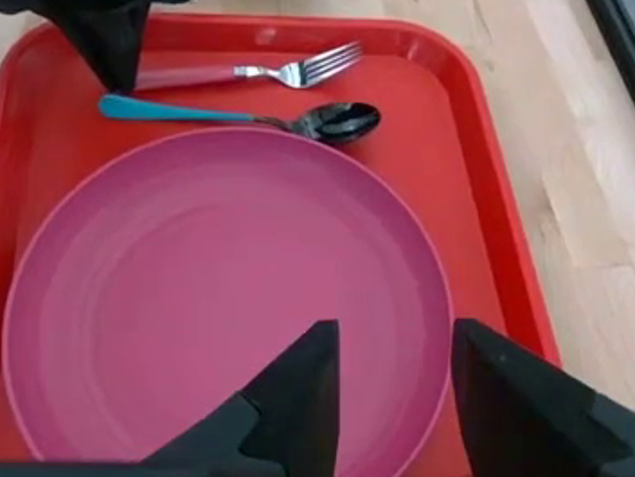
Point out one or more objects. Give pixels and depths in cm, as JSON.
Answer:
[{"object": "fork", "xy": [254, 72], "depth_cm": 44.4}]

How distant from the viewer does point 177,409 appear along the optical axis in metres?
0.323

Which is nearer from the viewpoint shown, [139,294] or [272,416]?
[272,416]

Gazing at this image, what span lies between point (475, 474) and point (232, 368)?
261 mm

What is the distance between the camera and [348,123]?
1.357 ft

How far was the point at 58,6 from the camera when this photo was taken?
0.354m

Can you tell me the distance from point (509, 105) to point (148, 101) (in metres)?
0.285

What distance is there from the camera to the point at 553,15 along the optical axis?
1.745 feet

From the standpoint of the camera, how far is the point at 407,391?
13.04 inches

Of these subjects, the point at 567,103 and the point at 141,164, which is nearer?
the point at 141,164

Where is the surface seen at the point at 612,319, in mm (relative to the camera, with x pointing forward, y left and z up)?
(392, -204, -56)

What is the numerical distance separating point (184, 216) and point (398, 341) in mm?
156

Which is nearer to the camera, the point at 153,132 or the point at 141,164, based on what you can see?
the point at 141,164

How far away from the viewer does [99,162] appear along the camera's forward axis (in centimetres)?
40.0

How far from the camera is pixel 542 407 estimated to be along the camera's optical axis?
0.069m

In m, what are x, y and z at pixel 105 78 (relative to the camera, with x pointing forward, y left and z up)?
(0.397, 0.143, 0.108)

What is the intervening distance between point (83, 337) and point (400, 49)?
325mm

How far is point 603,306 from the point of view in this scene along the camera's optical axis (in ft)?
1.299
